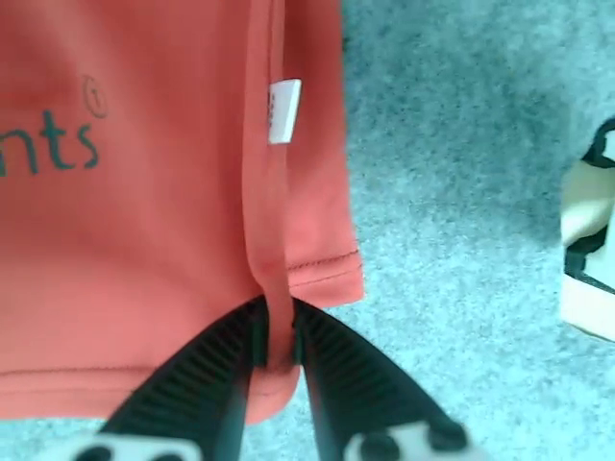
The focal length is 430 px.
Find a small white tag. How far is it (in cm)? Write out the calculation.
Location: (283, 99)
Endpoints: (284, 80), (284, 143)
Span in the image = 143 - 80 = 63 px
Real span ~ 1.7 cm
Distance from the camera = focal length * real span / span in the image = 430 * 1.7 / 63 = 11.6 cm
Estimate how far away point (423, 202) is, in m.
0.171
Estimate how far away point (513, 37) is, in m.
0.153
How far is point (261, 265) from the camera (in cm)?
12.8
